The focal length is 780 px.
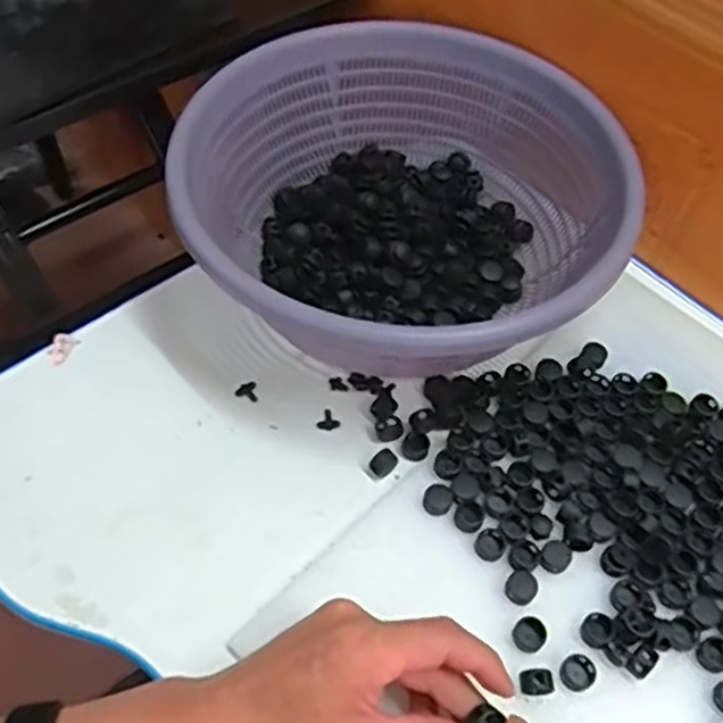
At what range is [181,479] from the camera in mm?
480

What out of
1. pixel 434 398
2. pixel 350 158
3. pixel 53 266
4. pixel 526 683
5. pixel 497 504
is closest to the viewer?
pixel 526 683

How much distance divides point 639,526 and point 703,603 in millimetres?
51

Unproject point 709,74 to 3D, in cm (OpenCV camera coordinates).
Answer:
(21.6, -17.8, 48.0)

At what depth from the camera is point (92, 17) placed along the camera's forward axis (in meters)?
0.522

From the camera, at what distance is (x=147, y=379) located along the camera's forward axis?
0.516 m

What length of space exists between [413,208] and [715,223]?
0.209 m

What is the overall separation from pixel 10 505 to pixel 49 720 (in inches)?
5.95

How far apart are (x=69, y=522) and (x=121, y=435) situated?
0.061 meters

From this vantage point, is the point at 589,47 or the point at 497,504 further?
the point at 589,47

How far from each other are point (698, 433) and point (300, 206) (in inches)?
12.55

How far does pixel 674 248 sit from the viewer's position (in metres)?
0.569

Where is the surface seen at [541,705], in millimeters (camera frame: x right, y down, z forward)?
(93, 177, 400)

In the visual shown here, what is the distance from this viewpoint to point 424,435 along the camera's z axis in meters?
0.494

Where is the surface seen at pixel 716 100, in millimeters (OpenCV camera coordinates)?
(222, -163, 484)

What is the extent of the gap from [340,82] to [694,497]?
386 mm

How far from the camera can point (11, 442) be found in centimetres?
48.9

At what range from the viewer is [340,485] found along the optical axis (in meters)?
0.478

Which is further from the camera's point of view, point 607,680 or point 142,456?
point 142,456

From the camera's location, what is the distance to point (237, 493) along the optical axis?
0.476 metres

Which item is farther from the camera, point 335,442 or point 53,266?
point 53,266

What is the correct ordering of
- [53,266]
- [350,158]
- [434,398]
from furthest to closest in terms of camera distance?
1. [53,266]
2. [350,158]
3. [434,398]

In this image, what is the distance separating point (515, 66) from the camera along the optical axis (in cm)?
55.9
